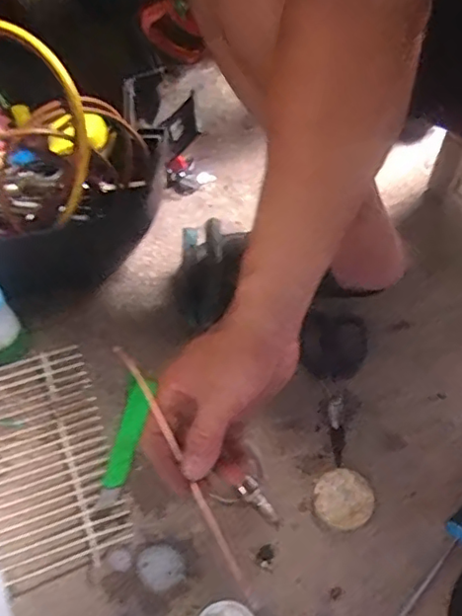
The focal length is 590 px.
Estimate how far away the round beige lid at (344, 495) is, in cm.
58.4
